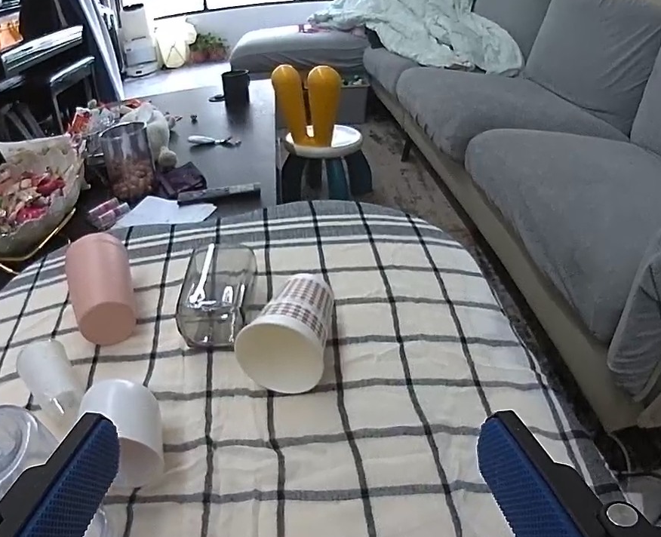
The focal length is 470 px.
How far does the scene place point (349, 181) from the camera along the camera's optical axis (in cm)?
162.0

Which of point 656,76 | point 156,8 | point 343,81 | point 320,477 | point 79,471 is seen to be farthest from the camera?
point 156,8

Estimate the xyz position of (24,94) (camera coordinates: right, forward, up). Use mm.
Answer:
(-1687, 2063, 1003)

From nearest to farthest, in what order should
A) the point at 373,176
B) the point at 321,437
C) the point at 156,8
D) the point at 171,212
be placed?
the point at 321,437, the point at 171,212, the point at 373,176, the point at 156,8

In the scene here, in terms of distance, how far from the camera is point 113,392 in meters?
0.30

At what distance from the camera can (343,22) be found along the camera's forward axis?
240.7 cm

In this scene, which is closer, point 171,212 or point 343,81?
point 171,212

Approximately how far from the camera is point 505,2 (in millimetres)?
1930

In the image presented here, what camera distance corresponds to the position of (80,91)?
8.867 feet

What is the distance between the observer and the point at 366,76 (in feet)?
7.59

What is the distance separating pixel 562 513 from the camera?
6.9 centimetres

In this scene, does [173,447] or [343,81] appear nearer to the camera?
[173,447]

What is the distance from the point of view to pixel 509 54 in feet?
5.81

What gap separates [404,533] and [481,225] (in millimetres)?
1031

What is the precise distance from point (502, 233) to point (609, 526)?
1067 mm

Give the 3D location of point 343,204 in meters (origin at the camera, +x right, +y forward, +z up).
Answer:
(0.018, 0.621, 0.085)

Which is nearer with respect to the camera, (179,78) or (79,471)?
(79,471)

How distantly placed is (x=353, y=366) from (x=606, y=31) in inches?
63.03

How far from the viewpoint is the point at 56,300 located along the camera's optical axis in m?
0.47

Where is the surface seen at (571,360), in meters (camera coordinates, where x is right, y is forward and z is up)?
(0.460, 0.787, -0.169)

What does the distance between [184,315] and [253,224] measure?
224 mm

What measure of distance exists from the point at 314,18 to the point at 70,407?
2863mm

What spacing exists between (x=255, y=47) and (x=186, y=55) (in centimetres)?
230.0
